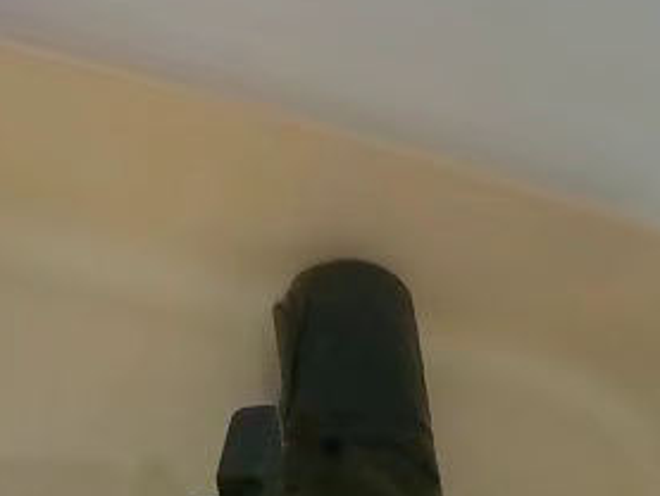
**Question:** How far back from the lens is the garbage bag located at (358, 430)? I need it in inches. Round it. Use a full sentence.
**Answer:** The garbage bag located at (358, 430) sits 11 inches from the camera.

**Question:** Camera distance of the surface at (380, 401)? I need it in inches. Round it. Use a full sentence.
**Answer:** The surface at (380, 401) appears at a camera distance of 12 inches.

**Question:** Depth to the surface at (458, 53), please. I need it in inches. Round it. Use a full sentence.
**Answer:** The z-distance from the camera to the surface at (458, 53) is 15 inches.

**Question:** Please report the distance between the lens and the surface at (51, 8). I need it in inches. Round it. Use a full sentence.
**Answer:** From the viewpoint of this photo, the surface at (51, 8) is 15 inches away.

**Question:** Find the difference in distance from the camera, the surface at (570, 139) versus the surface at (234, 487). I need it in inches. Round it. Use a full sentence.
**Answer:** The extra depth of the surface at (570, 139) over the surface at (234, 487) is 9 inches.

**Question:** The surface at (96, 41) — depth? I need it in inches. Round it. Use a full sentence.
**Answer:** The depth of the surface at (96, 41) is 16 inches.

